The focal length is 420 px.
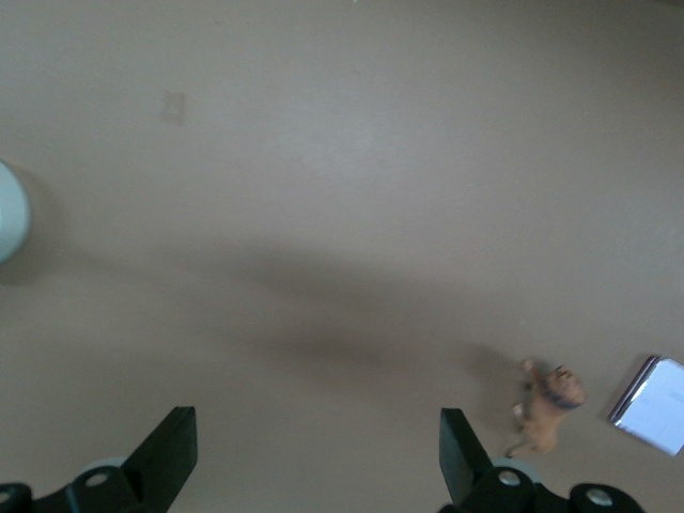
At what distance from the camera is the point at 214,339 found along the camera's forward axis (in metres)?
0.422

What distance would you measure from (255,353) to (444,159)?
0.270 metres

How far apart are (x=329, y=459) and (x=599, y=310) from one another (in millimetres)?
327

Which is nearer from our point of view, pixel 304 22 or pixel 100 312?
pixel 304 22

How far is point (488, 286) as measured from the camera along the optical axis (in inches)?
16.63

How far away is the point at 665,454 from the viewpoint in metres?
0.460

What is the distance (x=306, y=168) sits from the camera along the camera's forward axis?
1.306 feet

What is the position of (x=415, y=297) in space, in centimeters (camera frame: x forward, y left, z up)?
(42.2, -7.1, -3.7)

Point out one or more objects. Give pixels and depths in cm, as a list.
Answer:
- phone (652, 404): 44.3 cm
- lion statue (547, 410): 39.5 cm

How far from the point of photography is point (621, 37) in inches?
15.22

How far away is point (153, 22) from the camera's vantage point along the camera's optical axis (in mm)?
373

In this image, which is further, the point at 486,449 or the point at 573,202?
the point at 486,449

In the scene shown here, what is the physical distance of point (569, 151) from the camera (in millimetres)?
402

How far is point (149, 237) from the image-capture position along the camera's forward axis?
15.91 inches

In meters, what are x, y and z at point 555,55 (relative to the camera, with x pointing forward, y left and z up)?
(0.387, -0.198, 0.195)

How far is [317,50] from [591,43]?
0.257 metres

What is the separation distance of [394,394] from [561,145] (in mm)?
302

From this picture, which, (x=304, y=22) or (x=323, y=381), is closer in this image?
(x=304, y=22)
